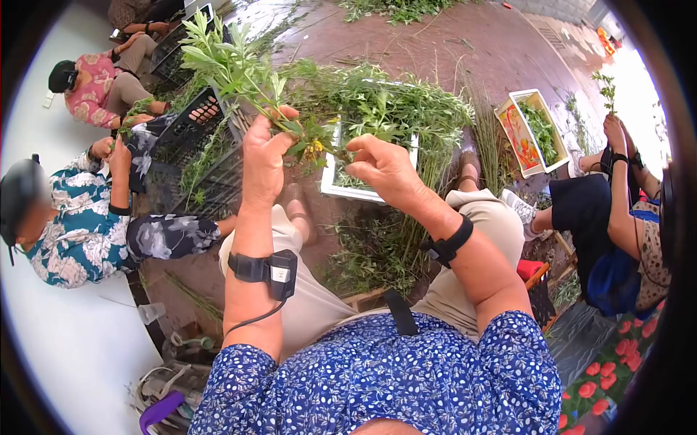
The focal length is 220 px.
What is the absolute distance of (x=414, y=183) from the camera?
28.4cm

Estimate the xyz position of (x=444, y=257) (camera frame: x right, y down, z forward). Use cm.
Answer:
(16.3, 6.1, 30.4)

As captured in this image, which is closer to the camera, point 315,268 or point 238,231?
point 238,231

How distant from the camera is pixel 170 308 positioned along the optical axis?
2.851 ft

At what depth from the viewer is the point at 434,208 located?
280mm

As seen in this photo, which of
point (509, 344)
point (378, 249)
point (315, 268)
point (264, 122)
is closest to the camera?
point (509, 344)

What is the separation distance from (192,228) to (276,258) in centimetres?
46.7

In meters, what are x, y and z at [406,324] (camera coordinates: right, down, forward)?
(0.113, 0.174, 0.320)

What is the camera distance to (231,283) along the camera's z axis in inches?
11.51

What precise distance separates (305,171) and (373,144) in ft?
1.844

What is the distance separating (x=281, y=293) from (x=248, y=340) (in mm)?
87

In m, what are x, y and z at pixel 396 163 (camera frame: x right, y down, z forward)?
(0.078, -0.069, 0.276)

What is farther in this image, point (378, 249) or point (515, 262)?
point (378, 249)

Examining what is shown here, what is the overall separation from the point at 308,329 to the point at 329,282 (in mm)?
436

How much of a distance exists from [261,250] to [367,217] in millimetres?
516

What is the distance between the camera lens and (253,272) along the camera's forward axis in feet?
0.932

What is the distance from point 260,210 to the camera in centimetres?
28.1

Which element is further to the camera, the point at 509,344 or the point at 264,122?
the point at 264,122

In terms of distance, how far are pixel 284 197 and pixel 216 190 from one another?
26.4cm

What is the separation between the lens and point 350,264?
757 mm

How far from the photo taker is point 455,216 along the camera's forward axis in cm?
28.2

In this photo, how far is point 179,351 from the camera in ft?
2.475

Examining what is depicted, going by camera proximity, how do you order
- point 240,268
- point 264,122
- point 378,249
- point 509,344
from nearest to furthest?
point 509,344 < point 264,122 < point 240,268 < point 378,249
